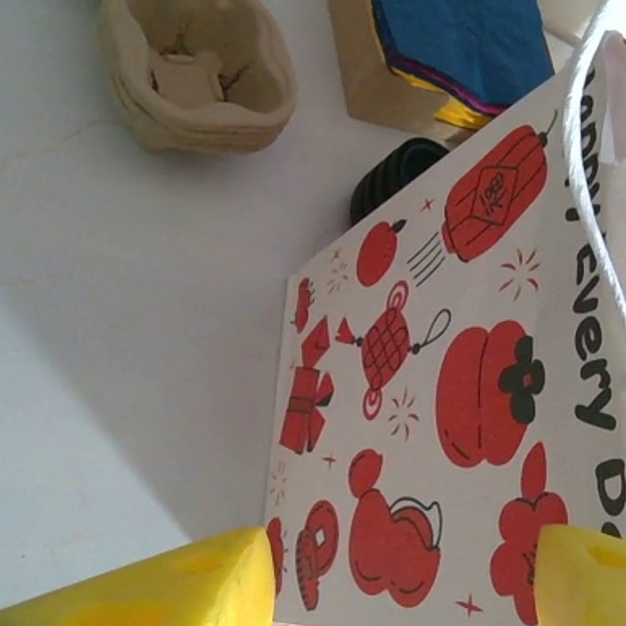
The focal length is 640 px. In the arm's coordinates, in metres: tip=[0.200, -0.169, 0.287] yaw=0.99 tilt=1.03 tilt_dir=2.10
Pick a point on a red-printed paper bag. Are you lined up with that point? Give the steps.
Red-printed paper bag: at (474, 404)
Where the gripper would land if lowered straight down: (55, 594)
Gap right in the picture ≈ 0.098 m
Gap up in the picture ≈ 0.063 m
Picture right, in the arm's axes = (cos(yaw), sin(yaw)) = (cos(0.99), sin(0.99)) = (0.549, 0.836)
Picture up, in the arm's axes = (-sin(yaw), cos(yaw)) = (-0.836, 0.549)
Move = gap right × picture right + gap up × picture up = 0.098 × (0.549, 0.836) + 0.063 × (-0.836, 0.549) = (0.001, 0.117) m
New position = tip + move = (0.200, -0.169) + (0.001, 0.117) = (0.201, -0.052) m
Length of the move = √(0.001² + 0.117²) = 0.117 m
Lined up (within 0.02 m)? 0.117 ≥ 0.02, so no
